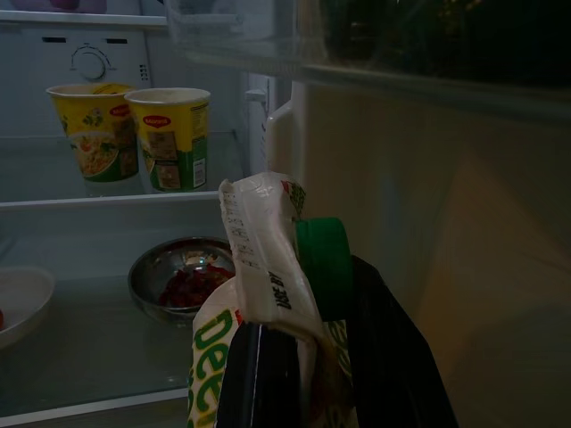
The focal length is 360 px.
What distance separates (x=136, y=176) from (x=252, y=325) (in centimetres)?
41.6

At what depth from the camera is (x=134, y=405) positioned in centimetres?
38.9

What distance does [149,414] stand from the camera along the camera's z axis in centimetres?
39.2

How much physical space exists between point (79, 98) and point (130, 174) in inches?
3.84

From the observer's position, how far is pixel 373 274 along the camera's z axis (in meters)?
0.083

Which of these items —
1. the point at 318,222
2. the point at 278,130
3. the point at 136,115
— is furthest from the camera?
the point at 136,115

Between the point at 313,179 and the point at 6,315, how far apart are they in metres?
0.517

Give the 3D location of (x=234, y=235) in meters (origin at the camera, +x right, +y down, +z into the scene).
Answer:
(-0.012, 0.007, 0.085)

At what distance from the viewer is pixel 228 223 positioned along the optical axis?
9.0 cm

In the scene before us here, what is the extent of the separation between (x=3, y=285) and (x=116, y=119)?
32.8 cm

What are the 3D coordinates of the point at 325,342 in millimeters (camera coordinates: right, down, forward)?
(8, 26, 69)

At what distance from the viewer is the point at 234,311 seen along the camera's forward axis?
118 mm

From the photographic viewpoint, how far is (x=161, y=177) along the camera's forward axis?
0.398 metres

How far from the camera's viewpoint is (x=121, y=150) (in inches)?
16.47

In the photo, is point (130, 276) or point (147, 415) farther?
point (130, 276)

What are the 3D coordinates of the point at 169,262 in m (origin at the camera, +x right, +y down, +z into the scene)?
(-0.174, 0.085, 0.537)

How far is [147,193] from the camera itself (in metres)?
0.447

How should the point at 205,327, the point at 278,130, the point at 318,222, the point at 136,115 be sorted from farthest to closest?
the point at 136,115, the point at 278,130, the point at 205,327, the point at 318,222

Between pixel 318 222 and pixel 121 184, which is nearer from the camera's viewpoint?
pixel 318 222

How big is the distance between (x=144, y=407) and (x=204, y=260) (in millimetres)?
204

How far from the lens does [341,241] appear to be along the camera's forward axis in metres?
0.088

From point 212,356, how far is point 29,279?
1.803 feet

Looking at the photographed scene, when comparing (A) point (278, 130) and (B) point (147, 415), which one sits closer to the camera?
(A) point (278, 130)
